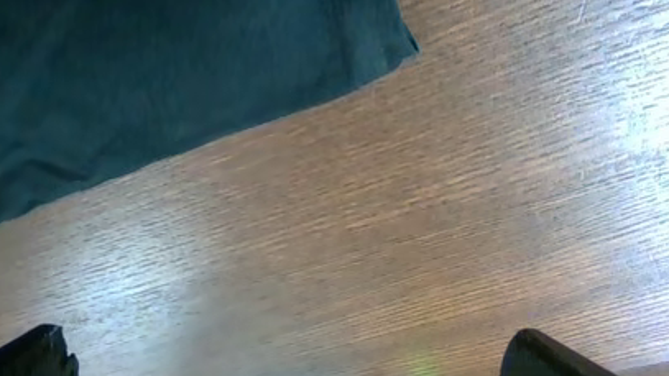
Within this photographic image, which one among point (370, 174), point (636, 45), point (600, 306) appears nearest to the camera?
point (636, 45)

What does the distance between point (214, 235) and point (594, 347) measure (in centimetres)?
16.7

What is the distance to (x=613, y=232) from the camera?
206mm

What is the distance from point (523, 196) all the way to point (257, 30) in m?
0.11

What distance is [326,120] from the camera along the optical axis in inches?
7.56

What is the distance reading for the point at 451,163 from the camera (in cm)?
19.7

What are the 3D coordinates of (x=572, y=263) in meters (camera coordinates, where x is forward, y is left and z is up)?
(0.216, -0.091, -0.029)

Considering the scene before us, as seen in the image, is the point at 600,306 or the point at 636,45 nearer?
the point at 636,45

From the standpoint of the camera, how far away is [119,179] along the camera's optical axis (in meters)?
0.22

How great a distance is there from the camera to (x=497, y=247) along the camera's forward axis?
21.5cm

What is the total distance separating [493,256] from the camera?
0.714 feet

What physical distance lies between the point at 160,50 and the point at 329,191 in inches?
3.23

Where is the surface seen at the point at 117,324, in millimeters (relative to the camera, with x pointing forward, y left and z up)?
(265, 110, -69)

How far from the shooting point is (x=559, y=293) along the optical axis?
224 millimetres

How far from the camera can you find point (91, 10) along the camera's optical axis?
17.6 centimetres

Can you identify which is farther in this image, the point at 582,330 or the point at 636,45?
the point at 582,330

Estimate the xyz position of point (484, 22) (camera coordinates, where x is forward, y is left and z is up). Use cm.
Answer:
(16.8, -4.6, 5.2)

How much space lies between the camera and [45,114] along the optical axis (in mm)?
201

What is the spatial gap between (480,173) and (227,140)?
3.70 inches

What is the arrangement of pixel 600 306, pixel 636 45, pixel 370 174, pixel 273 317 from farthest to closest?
pixel 273 317 > pixel 600 306 > pixel 370 174 > pixel 636 45

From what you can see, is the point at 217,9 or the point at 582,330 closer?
the point at 217,9

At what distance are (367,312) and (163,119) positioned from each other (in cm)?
12.2

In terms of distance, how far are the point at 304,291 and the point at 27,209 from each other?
130 mm
